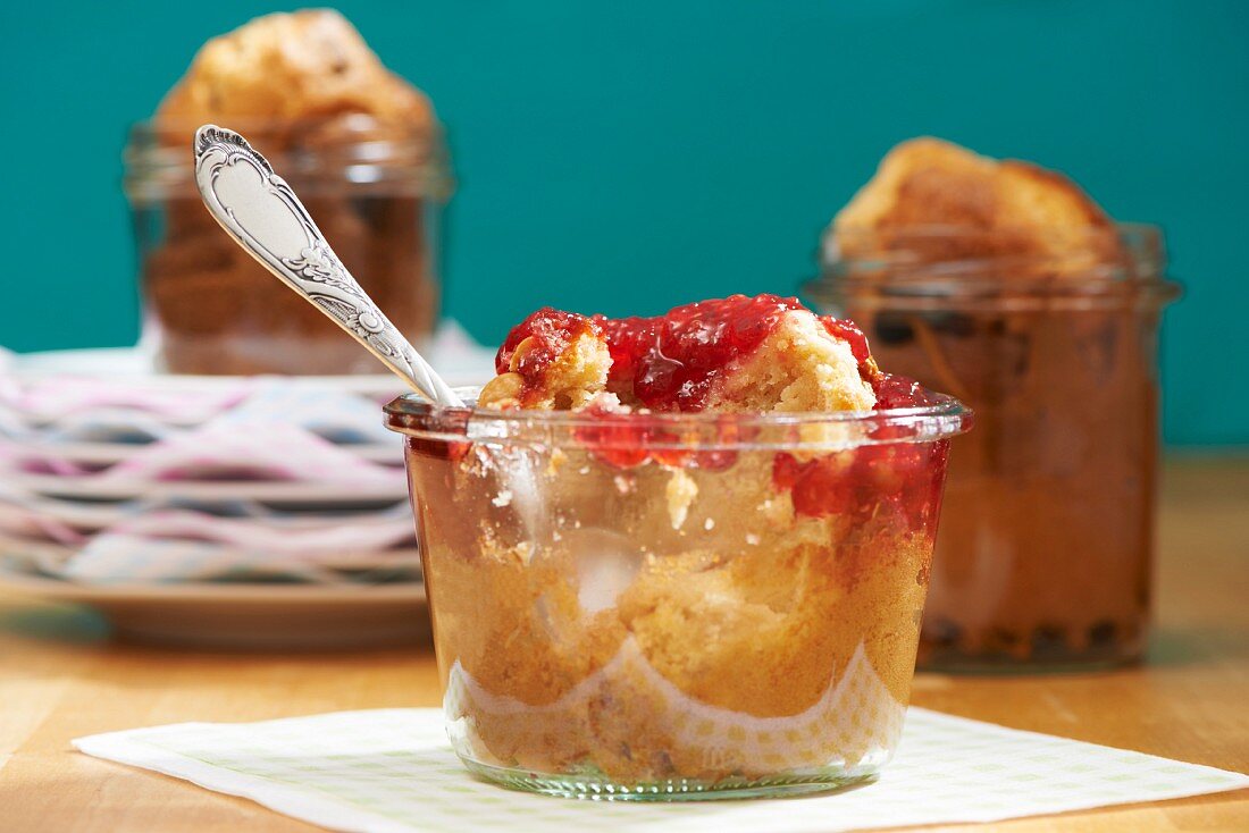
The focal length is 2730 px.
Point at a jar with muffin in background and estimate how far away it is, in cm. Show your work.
Pixel: (1029, 389)
Edge pixels: (962, 150), (1082, 667)
Span in the image = √((1082 - 962)² + (667 - 150)²) = 531 px
True span ≈ 12.0 cm
Distance from the camera = focal length × true span / span in the image = 2730 × 12.0 / 531 = 61.7 cm
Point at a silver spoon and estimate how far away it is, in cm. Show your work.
Pixel: (300, 250)
Edge pixels: (195, 133), (447, 405)
Span in the image = √((447 - 195)² + (405 - 133)²) = 371 px
True span ≈ 6.6 cm
Distance from the camera = focal length × true span / span in the image = 2730 × 6.6 / 371 = 48.6 cm
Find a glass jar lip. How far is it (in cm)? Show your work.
Pixel: (684, 427)
Edge pixels: (388, 422), (969, 427)
Span in the image = √((969 - 388)² + (427 - 422)²) = 581 px
True span ≈ 9.8 cm
Distance from the camera = focal length × true span / span in the image = 2730 × 9.8 / 581 = 46.0 cm
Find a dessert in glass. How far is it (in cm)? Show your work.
Pixel: (677, 550)
Edge pixels: (437, 631), (966, 426)
Span in the image = √((966 - 437)² + (631 - 426)²) = 567 px
True span ≈ 9.8 cm
Distance from the camera = focal length × true span / span in the image = 2730 × 9.8 / 567 = 47.2 cm
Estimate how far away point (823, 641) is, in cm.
47.2
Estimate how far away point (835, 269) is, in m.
0.646
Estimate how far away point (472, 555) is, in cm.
47.8
